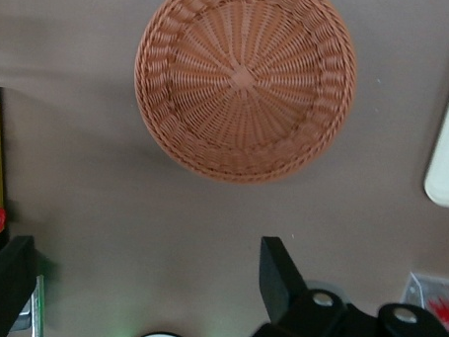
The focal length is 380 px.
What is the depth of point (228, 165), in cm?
55.9
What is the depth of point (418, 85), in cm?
53.7
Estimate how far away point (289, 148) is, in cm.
54.6
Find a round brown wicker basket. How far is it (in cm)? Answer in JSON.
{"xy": [246, 64], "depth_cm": 54.5}
